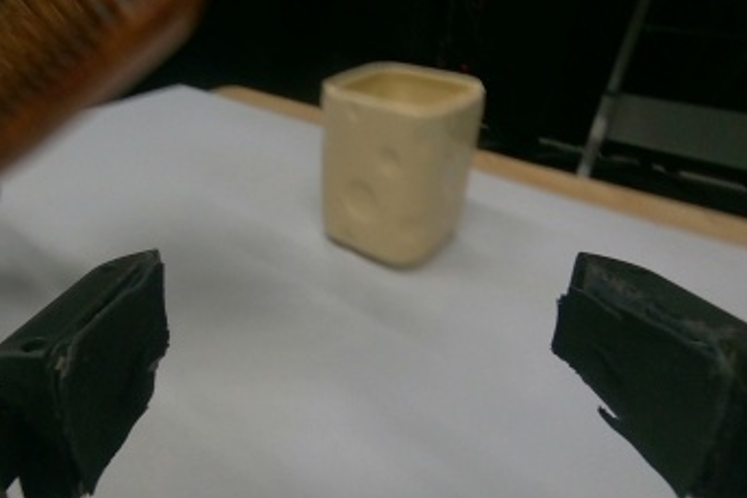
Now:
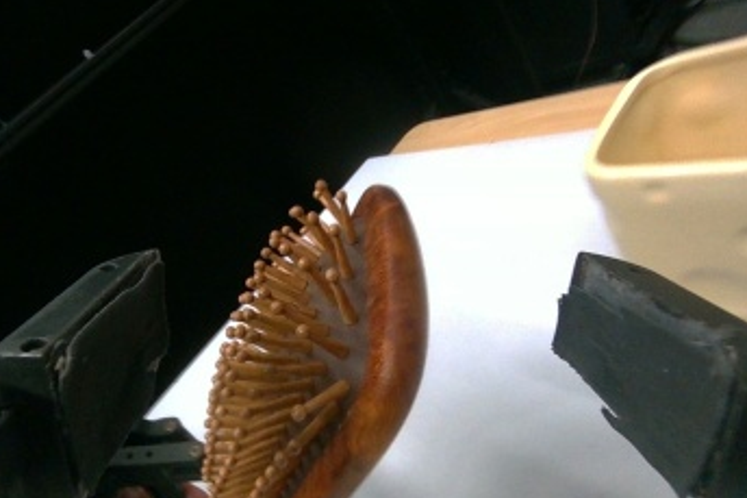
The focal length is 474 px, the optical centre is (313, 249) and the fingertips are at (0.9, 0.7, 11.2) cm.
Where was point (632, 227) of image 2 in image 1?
[334, 137]
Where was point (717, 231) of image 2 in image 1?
[372, 151]
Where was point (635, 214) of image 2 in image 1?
[338, 126]
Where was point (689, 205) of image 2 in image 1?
[364, 128]
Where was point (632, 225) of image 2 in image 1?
[335, 135]
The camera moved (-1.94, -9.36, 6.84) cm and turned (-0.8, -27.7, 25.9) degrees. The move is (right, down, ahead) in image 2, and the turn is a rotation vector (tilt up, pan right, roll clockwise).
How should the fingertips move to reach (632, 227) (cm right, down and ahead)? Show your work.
In image 1: (334, 137)
Lens distortion: small
With the camera's turn undone = (334, 137) rotated by (0.8, 27.7, -25.9) degrees = (516, 63)
Parallax in y = 63 - 227 = -164 px
Pixels from centre = 63 - 249 = -186 px
Depth = (focal length * move down - pixels from centre * move ahead) / parallax = (474 * (-9.36) - (-186) * 6.84) / (-164) = (-4436.64 - (-1272.24)) / (-164) = -3164.4 / (-164) = 19.3 cm
Right of the camera = (x - centre x) * depth / focal length = (632 - 313) * 19.3 / 474 = 13.0 cm
Down from the camera = (y - centre y) * depth / focal length = (227 - 249) * 19.3 / 474 = -0.9 cm
From the fingertips = (right, down, depth) - fingertips = (13.0, -0.9, 19.3) - (0.9, 0.7, 11.2) = (12.1, -1.6, 8.1) cm
Would closing now pinch that exact spot? no
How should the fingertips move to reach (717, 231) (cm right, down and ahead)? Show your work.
In image 1: (372, 151)
Lens distortion: small
With the camera's turn undone = (372, 151) rotated by (0.8, 27.7, -25.9) degrees = (568, 50)
Parallax in y = 50 - 231 = -181 px
Pixels from centre = 50 - 249 = -199 px
Depth = (focal length * move down - pixels from centre * move ahead) / parallax = (474 * (-9.36) - (-199) * 6.84) / (-181) = (-4436.64 - (-1361.16)) / (-181) = -3075.48 / (-181) = 17.0 cm
Right of the camera ~ 14.7 cm
Down from the camera ~ -0.6 cm
From the fingertips = (right, down, depth) - fingertips = (14.7, -0.6, 17.0) - (0.9, 0.7, 11.2) = (13.8, -1.3, 5.8) cm
Would closing now pinch that exact spot? no
